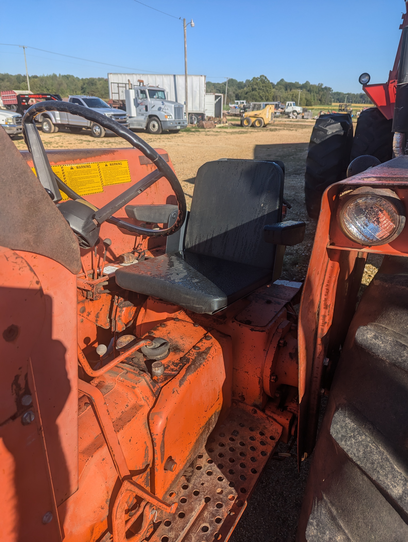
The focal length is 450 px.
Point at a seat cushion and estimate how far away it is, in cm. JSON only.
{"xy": [193, 280], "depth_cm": 142.8}
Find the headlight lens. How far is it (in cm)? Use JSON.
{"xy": [370, 219], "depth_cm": 114.6}
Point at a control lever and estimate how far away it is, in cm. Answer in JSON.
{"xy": [106, 247], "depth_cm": 148.3}
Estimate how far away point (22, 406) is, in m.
1.066
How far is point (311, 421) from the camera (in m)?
1.311
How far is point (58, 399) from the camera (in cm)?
110.3
